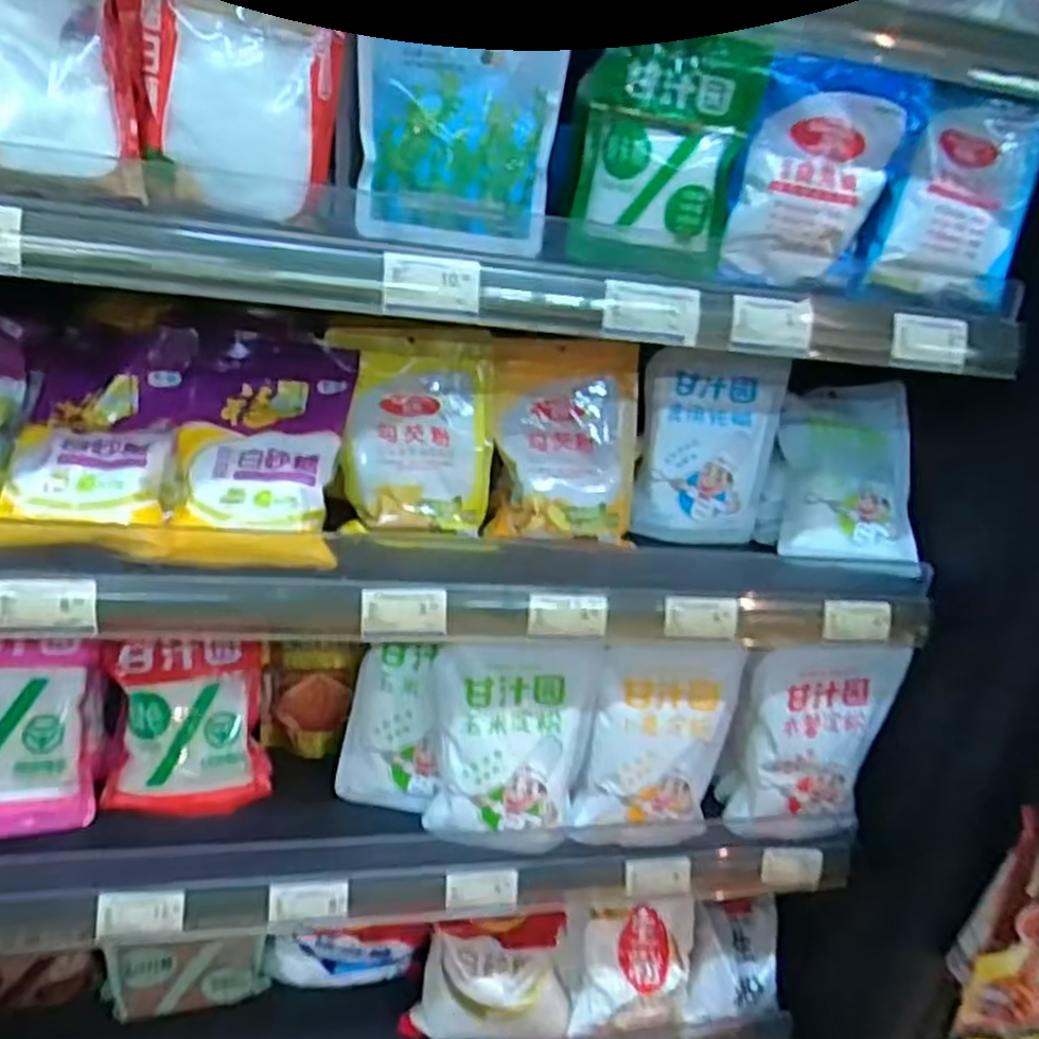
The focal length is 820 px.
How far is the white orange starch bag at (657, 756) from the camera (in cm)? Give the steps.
Endpoints: (680, 641), (633, 846)
Actual size: about 20.2 cm
Apparent size = sqrt((680 - 633)^2 + (846 - 641)^2) = 210 px
Depth = focal length * actual size / apparent size = 820 * 20.2 / 210 = 78.9 cm
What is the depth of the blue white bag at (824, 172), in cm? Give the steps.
Endpoints: (855, 62), (781, 286)
Actual size: about 17.6 cm
Apparent size = sqrt((855 - 781)^2 + (286 - 62)^2) = 236 px
Depth = focal length * actual size / apparent size = 820 * 17.6 / 236 = 61.2 cm
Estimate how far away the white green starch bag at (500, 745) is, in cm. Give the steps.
Endpoints: (521, 639), (521, 851)
Actual size: about 19.6 cm
Apparent size = 851 - 639 = 212 px
Depth = focal length * actual size / apparent size = 820 * 19.6 / 212 = 75.8 cm
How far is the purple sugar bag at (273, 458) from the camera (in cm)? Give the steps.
Endpoints: (260, 318), (260, 566)
Actual size: about 21.3 cm
Apparent size = 566 - 318 = 248 px
Depth = focal length * actual size / apparent size = 820 * 21.3 / 248 = 70.4 cm
